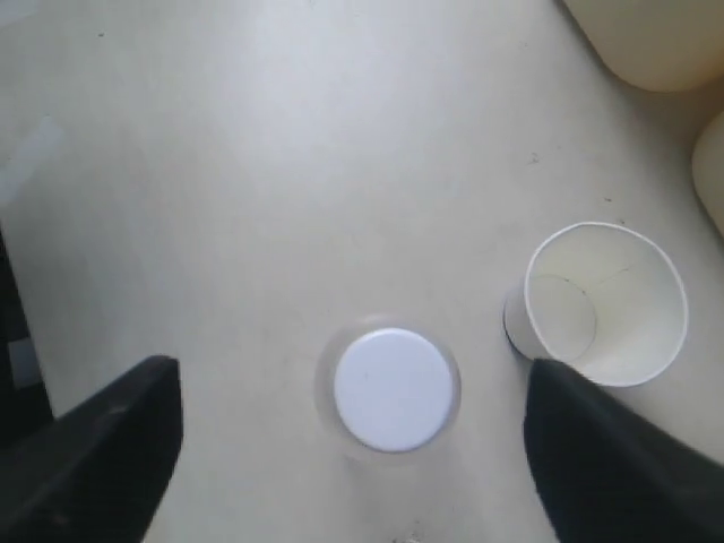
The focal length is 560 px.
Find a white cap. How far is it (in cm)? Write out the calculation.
Pixel: (393, 388)
Edge pixels: (349, 345), (437, 433)
Apparent span = √((437 − 349)² + (433 − 345)²) = 124 px
Actual span ≈ 3.8 cm
Depth = focal length × actual span / apparent span = 560 × 3.8 / 124 = 17.2 cm
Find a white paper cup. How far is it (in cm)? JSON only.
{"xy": [606, 304], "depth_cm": 32.0}
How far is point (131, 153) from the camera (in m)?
0.370
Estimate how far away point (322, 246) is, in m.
0.352
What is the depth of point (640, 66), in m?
0.343
